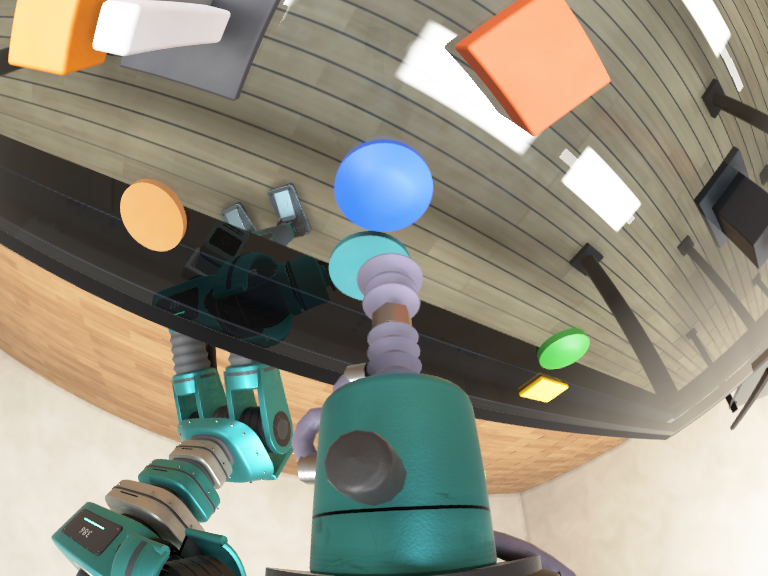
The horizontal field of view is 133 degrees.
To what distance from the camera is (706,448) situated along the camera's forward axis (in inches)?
80.28

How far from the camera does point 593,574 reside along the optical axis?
241.3 cm

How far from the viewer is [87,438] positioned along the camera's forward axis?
2.05 meters

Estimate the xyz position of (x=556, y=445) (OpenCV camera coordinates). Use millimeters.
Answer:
(1717, 1568, 2740)

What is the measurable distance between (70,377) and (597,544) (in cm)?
602.2

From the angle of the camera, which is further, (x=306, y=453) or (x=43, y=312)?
(x=43, y=312)

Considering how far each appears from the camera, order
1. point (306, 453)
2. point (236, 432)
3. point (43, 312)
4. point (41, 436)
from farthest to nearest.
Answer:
point (41, 436) → point (43, 312) → point (236, 432) → point (306, 453)

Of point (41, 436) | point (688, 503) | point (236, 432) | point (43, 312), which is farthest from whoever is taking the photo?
point (688, 503)

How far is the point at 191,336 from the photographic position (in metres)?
0.30

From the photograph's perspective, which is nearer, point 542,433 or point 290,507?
point 542,433

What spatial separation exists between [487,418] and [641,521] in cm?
422.3

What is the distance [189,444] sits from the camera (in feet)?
1.75

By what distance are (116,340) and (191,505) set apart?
1.76 meters

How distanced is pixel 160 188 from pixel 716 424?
4.43 meters

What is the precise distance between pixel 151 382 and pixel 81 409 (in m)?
1.54

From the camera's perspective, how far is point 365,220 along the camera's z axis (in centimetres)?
20.5

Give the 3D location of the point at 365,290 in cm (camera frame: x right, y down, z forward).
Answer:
(-0.7, 0.1, 11.7)

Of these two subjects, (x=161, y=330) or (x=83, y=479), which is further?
(x=83, y=479)

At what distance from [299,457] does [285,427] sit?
671mm

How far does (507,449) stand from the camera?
264.6cm

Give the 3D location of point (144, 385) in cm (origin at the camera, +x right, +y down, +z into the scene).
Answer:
(-174.0, 70.8, 190.3)

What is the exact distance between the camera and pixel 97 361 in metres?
1.74

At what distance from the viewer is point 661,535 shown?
199.3cm
